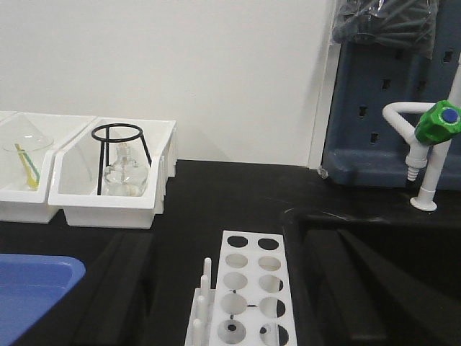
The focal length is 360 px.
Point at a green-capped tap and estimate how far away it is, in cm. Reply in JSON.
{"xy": [439, 125], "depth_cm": 40.1}
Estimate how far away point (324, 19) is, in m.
0.680
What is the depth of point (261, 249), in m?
0.384
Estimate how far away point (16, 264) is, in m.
0.441
